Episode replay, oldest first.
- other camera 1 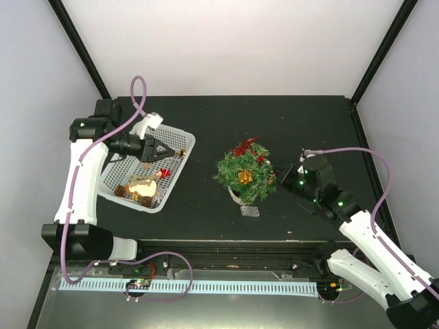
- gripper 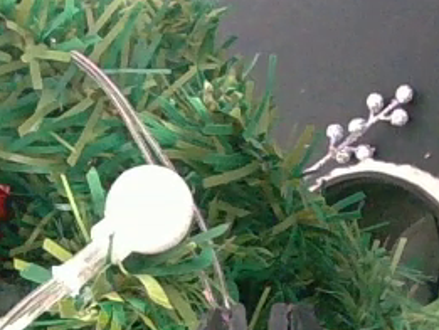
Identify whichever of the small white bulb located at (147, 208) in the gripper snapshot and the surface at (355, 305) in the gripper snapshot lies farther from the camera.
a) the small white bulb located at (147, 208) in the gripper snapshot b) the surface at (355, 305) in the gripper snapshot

b

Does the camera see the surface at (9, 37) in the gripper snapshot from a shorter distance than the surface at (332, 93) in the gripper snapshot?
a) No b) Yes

b

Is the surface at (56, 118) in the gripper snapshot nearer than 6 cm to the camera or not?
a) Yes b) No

b

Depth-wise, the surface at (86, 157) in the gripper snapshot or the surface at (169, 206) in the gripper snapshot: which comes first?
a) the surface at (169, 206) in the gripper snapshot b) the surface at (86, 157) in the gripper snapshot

a

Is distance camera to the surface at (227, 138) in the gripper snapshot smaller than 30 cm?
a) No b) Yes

b

